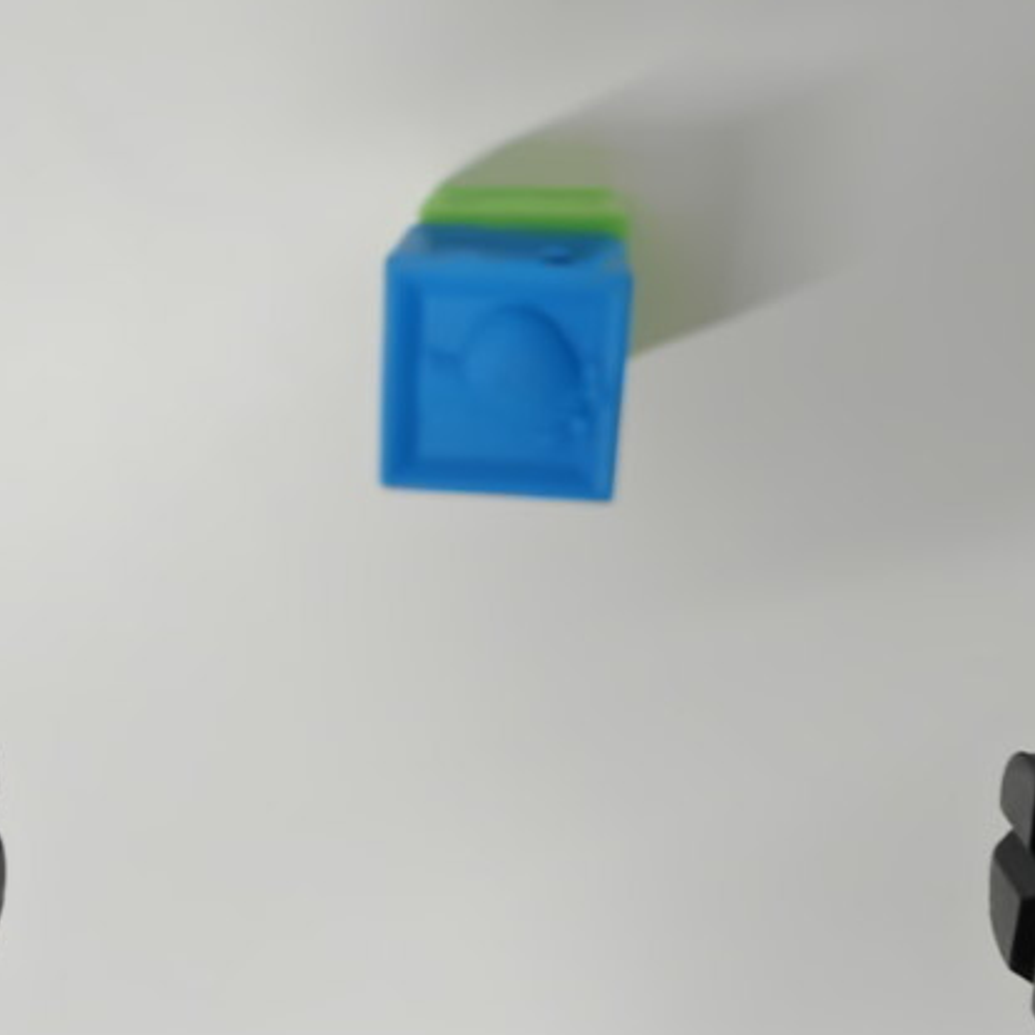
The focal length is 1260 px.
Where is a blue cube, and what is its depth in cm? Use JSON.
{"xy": [508, 319], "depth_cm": 27.6}
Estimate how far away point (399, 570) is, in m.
0.403
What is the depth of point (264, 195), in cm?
36.9
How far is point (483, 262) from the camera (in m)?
0.274
